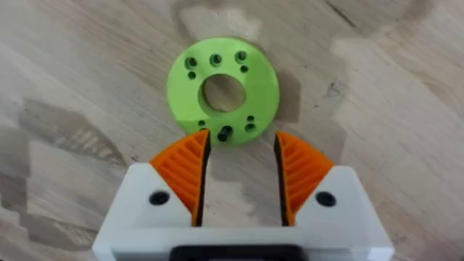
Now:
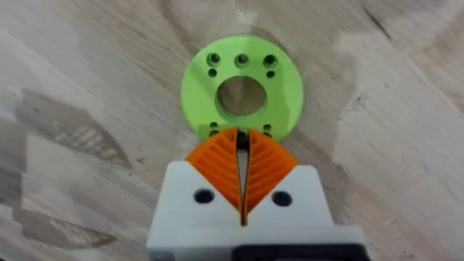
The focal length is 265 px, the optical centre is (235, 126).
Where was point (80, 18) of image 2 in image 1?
[72, 29]
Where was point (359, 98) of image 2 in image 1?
[332, 84]
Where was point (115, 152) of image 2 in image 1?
[111, 152]
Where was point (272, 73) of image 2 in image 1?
[246, 68]
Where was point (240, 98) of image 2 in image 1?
[221, 92]
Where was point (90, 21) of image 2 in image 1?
[81, 31]
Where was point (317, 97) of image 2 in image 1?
[293, 86]
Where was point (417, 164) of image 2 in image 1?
[396, 145]
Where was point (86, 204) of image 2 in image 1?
[87, 205]
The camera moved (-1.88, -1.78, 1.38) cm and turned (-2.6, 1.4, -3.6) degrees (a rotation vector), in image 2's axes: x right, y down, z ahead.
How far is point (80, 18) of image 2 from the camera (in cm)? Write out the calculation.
Same point in image 1: (72, 29)
Lens distortion: small
Corrected for the turn = (72, 29) rotated by (2.6, -1.4, 3.6) degrees = (67, 3)
Parallax in y = 3 − 18 = -15 px
Pixels from centre = 3 − 126 = -123 px
Depth = (focal length × move down − pixels from centre × move ahead) ÷ parallax = (265 × (-1.78) − (-123) × 1.38) ÷ (-15) = (-471.7 − (-169.74)) ÷ (-15) = -301.96 ÷ (-15) = 20.1 cm
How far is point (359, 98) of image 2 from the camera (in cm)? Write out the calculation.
Same point in image 1: (332, 84)
Lens distortion: small
Corrected for the turn = (332, 84) rotated by (2.6, -1.4, 3.6) degrees = (328, 78)
Parallax in x = 328 − 359 = -31 px
Pixels from centre = 328 − 235 = 93 px
Depth = (focal length × move right − pixels from centre × move ahead) ÷ parallax = (265 × (-1.88) − 93 × 1.38) ÷ (-31) = (-498.2 − 128.34) ÷ (-31) = -626.54 ÷ (-31) = 20.2 cm
